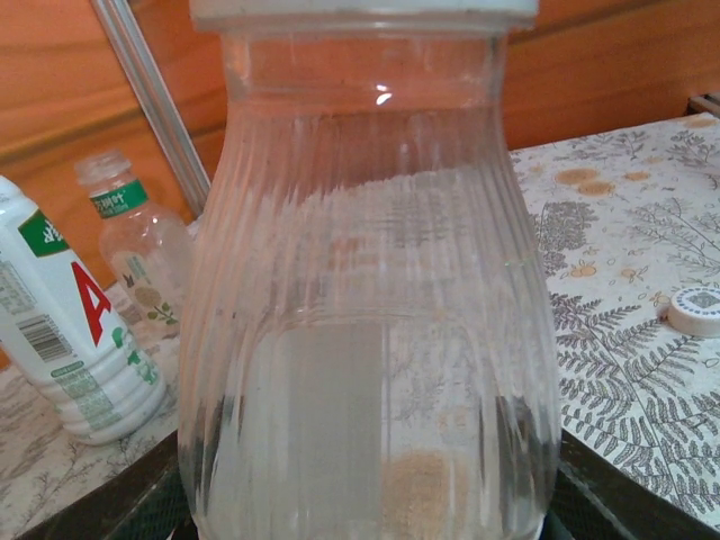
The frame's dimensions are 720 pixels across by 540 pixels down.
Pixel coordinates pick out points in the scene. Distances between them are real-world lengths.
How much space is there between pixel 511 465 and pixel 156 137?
0.783m

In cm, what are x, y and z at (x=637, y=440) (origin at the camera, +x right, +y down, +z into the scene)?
(11.9, 7.4, 18.7)

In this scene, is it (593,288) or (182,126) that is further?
(182,126)

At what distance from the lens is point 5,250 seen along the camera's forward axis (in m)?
0.230

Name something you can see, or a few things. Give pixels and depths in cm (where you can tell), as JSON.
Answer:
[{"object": "loose cap", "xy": [695, 311], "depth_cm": 22.4}, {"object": "clear ribbed bottle", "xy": [371, 338]}, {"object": "white bottle", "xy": [63, 327], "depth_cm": 25.1}]

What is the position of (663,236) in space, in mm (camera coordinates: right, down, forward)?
(214, -23, 307)

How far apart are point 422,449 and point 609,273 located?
282mm

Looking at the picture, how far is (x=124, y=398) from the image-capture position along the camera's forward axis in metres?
0.280

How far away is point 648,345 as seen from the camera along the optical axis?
0.229 metres

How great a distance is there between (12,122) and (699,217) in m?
0.697

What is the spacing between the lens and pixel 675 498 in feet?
0.537

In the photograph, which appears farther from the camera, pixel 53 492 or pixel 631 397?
pixel 53 492

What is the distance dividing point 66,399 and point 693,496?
0.322 meters

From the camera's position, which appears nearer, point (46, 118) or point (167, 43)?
point (46, 118)

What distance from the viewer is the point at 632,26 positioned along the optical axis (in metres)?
0.504

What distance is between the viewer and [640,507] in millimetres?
54

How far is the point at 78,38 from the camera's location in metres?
0.596

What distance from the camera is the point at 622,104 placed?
0.545 meters
